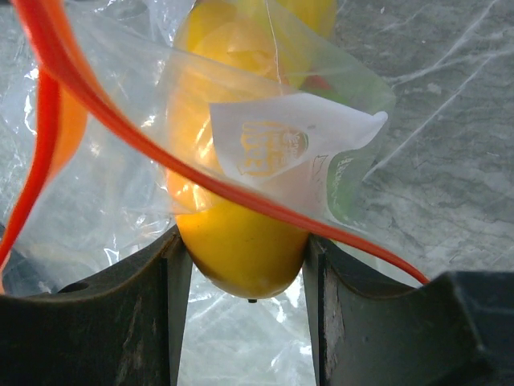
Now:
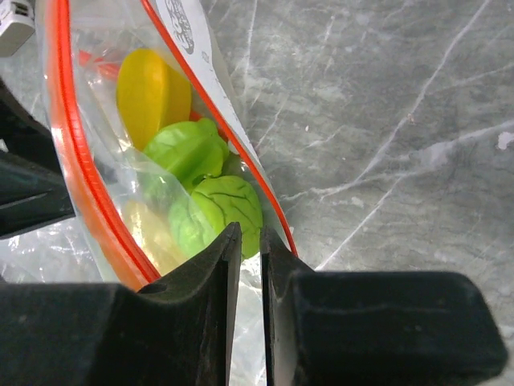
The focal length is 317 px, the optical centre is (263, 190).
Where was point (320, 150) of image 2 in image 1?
[395, 34]
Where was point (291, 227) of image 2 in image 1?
hidden
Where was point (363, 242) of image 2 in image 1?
[436, 131]
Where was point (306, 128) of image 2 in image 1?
[381, 10]
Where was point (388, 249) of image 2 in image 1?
[464, 137]
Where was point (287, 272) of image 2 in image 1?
on the gripper
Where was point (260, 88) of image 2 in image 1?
out of view
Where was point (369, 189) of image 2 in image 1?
[449, 73]
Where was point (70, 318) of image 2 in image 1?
on the gripper
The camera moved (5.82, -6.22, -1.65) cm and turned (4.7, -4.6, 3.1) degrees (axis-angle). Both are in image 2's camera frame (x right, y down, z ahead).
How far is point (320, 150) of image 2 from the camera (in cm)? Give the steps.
In image 1: (395, 34)
Lens distortion: small
With the camera's turn undone = (395, 34) rotated by (-4.7, 4.6, -3.1) degrees = (412, 53)
Parallax in y = 53 − 150 = -97 px
Pixels from centre = 53 − 190 = -137 px
Depth = (focal length × move down − pixels from centre × move ahead) ÷ parallax = (317 × (-6.22) − (-137) × (-1.65)) ÷ (-97) = (-1971.74 − 226.05) ÷ (-97) = -2197.79 ÷ (-97) = 22.7 cm
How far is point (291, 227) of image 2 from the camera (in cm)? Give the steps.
In image 1: hidden, so can't triangulate
Depth by eye ≈ 23.9 cm
